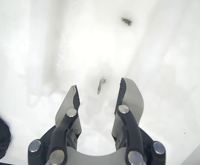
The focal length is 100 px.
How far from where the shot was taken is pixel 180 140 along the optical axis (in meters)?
0.278

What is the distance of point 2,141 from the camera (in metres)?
0.230

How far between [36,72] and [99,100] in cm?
12.7

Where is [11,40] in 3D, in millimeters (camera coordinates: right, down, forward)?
(-142, -68, 160)

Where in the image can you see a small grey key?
[100,85]

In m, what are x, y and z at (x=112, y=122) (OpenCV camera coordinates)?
(0.026, 0.092, 0.238)

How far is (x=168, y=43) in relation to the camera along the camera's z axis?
158 millimetres

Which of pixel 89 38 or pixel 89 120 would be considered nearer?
pixel 89 38

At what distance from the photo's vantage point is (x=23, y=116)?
224 millimetres

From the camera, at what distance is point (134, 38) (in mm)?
154

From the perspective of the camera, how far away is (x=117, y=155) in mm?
59

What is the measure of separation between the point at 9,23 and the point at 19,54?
4.7cm

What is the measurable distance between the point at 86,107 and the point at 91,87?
5.3 centimetres

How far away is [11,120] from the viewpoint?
0.228 meters

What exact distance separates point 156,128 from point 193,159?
2.205m

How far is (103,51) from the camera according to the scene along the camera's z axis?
0.533ft

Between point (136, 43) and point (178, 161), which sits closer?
point (136, 43)

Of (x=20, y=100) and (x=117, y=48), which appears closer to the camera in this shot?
(x=117, y=48)
